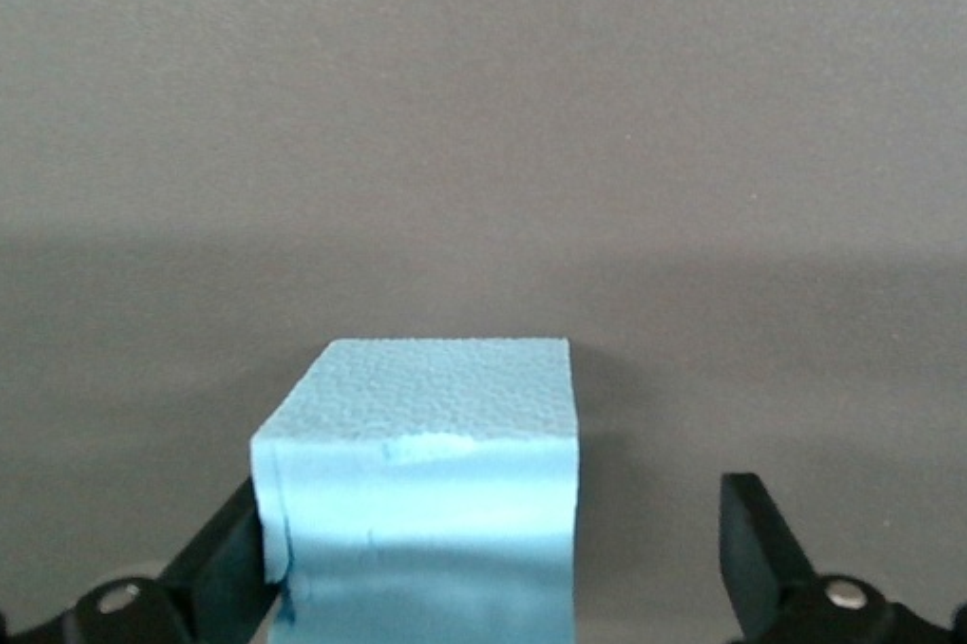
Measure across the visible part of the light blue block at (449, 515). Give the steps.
True span ≈ 5.5 cm
Endpoints: (261, 515), (574, 515)
Apparent span = 574 − 261 = 313 px
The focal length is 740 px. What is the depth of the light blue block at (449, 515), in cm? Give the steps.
Distance from the camera = focal length × true span / apparent span = 740 × 5.5 / 313 = 13.0 cm
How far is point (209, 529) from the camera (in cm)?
12.8
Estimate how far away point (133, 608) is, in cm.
10.4
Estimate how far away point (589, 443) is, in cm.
18.8
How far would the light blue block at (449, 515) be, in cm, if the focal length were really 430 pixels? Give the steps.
Distance from the camera = focal length × true span / apparent span = 430 × 5.5 / 313 = 7.6 cm
